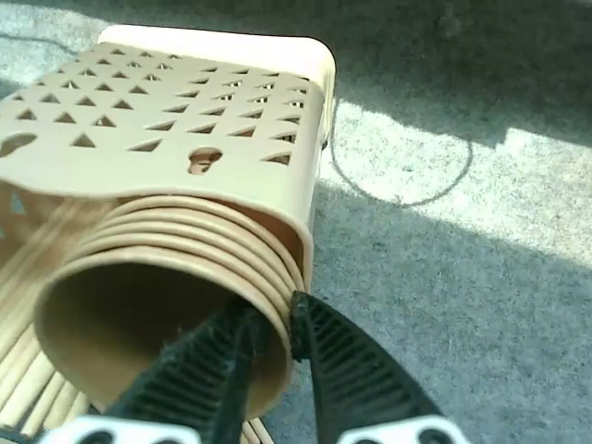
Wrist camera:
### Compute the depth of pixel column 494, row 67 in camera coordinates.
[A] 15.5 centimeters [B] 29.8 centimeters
[B] 29.8 centimeters

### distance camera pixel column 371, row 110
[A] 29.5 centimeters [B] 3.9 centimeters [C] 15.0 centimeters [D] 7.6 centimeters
[A] 29.5 centimeters

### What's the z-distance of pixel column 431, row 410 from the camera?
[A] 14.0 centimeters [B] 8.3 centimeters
[B] 8.3 centimeters

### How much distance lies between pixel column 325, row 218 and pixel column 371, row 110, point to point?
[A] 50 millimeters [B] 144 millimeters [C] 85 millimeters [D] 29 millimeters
[C] 85 millimeters

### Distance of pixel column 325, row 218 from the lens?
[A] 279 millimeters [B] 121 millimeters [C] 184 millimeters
[A] 279 millimeters

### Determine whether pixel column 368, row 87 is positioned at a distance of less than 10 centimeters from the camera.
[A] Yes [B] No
[B] No

